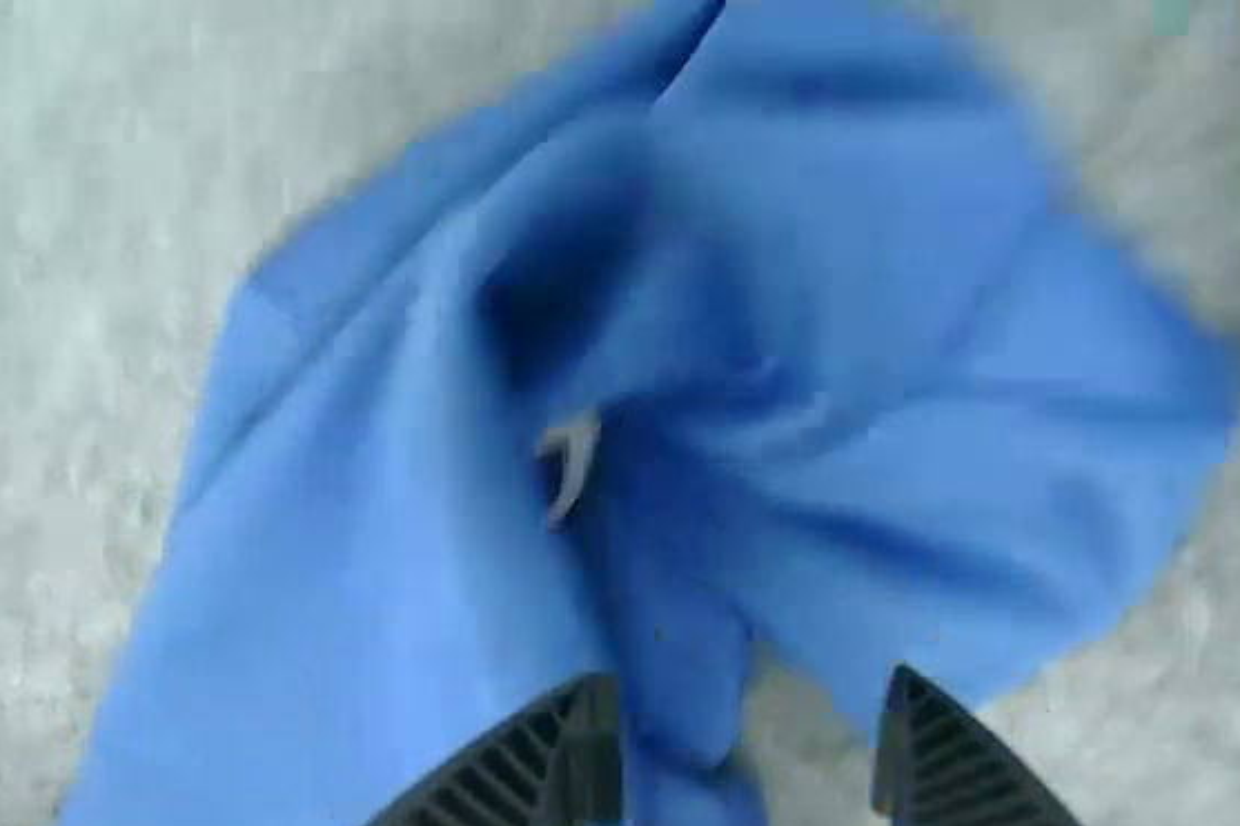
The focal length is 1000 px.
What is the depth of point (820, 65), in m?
0.201
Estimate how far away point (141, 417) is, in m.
0.229
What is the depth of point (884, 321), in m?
0.208
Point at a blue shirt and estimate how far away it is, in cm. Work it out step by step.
Position in the image: (869, 335)
Endpoints: (300, 228), (765, 817)
Size in the image = sqrt((765 - 300)^2 + (817 - 228)^2) = 750 px
Real size ≈ 16.6 cm
Distance = focal length * real size / size in the image = 1000 * 16.6 / 750 = 22.1 cm
